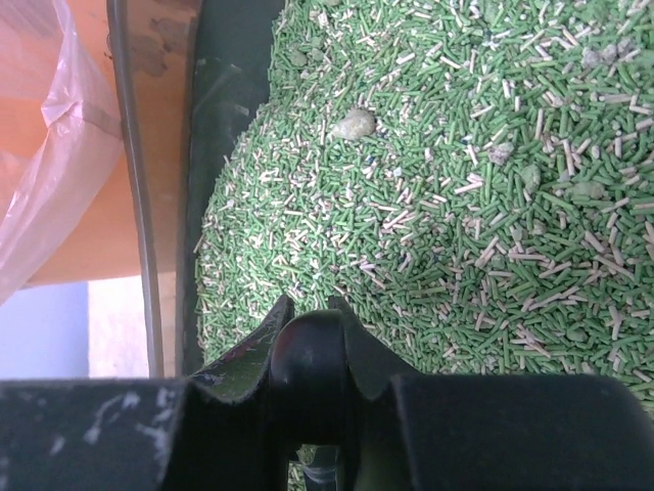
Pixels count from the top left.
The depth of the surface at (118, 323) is 55.4 cm.
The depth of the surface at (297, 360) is 8.8 cm.
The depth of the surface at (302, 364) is 8.8 cm.
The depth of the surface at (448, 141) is 15.0 cm.
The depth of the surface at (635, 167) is 11.4 cm.
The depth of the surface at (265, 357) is 8.9 cm.
